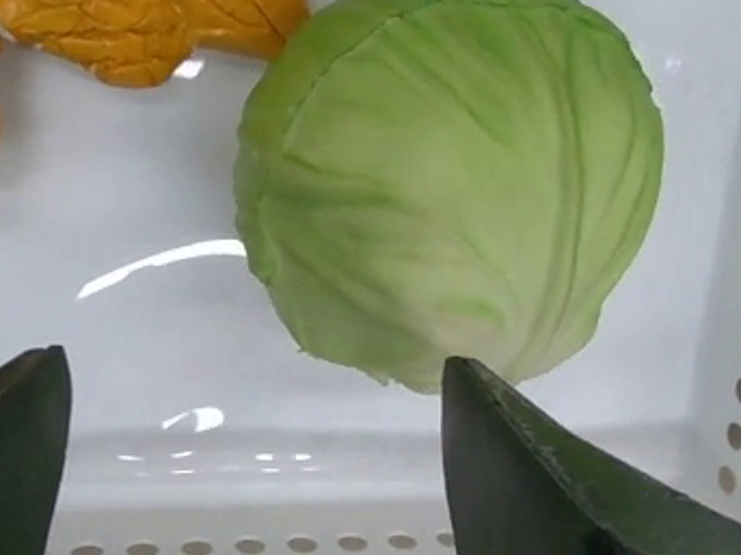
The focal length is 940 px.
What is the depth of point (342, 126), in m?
0.188
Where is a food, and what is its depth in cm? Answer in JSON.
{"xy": [450, 137], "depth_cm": 18.1}
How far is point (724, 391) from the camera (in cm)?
28.9
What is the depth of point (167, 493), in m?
0.276
